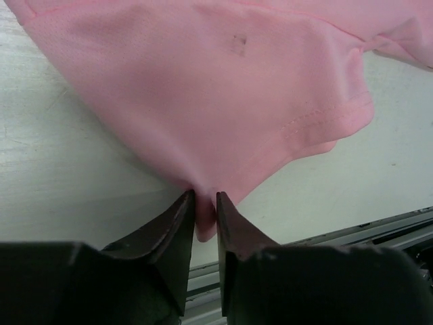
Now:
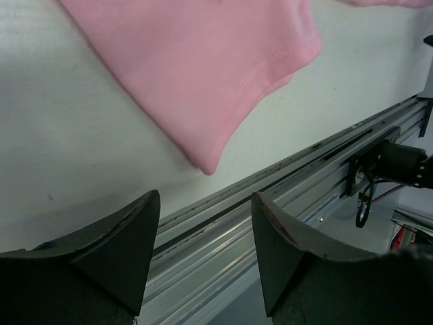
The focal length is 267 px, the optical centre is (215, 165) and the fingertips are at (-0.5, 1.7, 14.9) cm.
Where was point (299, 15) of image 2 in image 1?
[346, 76]
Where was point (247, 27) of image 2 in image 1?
[276, 82]
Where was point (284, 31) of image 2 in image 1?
[323, 92]
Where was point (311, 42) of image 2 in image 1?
[358, 108]
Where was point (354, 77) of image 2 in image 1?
[427, 153]
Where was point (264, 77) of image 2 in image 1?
[294, 139]
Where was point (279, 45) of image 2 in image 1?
[315, 107]
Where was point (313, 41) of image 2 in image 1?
[361, 108]
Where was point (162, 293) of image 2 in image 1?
out of view
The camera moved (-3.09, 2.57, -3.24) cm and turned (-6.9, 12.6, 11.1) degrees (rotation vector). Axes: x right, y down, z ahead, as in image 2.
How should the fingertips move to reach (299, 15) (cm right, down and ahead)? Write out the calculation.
In image 1: (346, 76)
Lens distortion: small
With the camera's turn undone = (346, 76) rotated by (6.9, -12.6, -11.1) degrees = (263, 29)
Shift in x = 263 − 299 = -36 px
Pixels from centre = 263 − 215 = 48 px
Depth = (focal length × move right − pixels from centre × move ahead) ÷ shift = (267 × (-3.09) − 48 × (-3.24)) ÷ (-36) = (-825.03 − (-155.52)) ÷ (-36) = -669.51 ÷ (-36) = 18.6 cm
Right of the camera ≈ 6.0 cm
Down from the camera ≈ -10.6 cm
Offset = (right, down, depth) − fingertips = (6.0, -10.6, 18.6) − (-0.5, 1.7, 14.9) = (6.5, -12.3, 3.7) cm
Between the fingers? no
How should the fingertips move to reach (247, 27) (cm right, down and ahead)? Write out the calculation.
In image 1: (276, 82)
Lens distortion: small
With the camera's turn undone = (276, 82) rotated by (6.9, -12.6, -11.1) degrees = (197, 42)
Shift in x = 197 − 247 = -50 px
Pixels from centre = 197 − 215 = -18 px
Depth = (focal length × move right − pixels from centre × move ahead) ÷ shift = (267 × (-3.09) − (-18) × (-3.24)) ÷ (-50) = (-825.03 − 58.32) ÷ (-50) = -883.35 ÷ (-50) = 17.7 cm
Right of the camera = (x − centre x) × depth ÷ focal length = (247 − 215) × 17.7 ÷ 267 = 2.1 cm
Down from the camera = (y − centre y) × depth ÷ focal length = (27 − 165) × 17.7 ÷ 267 = -9.1 cm
Offset = (right, down, depth) − fingertips = (2.1, -9.1, 17.7) − (-0.5, 1.7, 14.9) = (2.6, -10.8, 2.8) cm
Between the fingers? no
